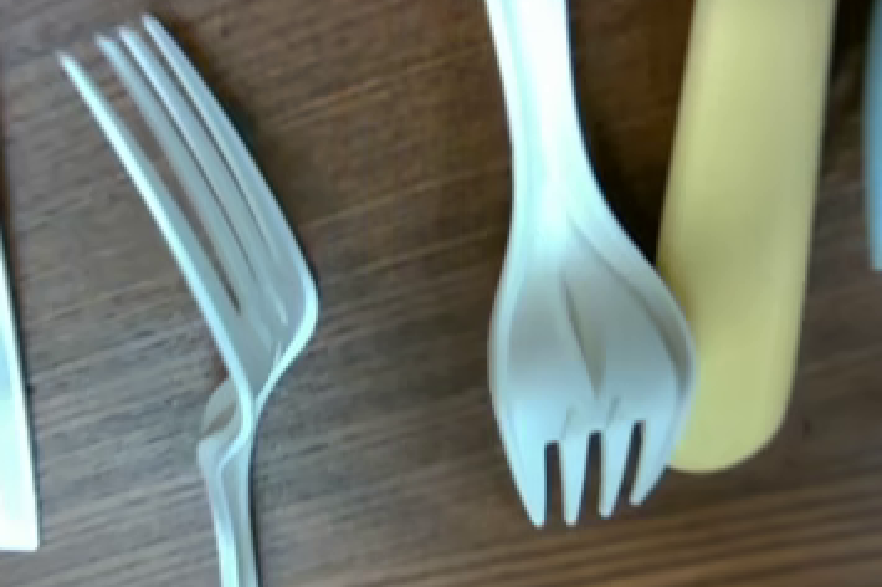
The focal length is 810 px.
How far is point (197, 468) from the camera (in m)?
0.135
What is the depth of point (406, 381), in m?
0.126
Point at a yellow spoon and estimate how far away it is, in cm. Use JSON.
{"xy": [744, 152], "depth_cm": 9.9}
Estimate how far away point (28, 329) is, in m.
0.119
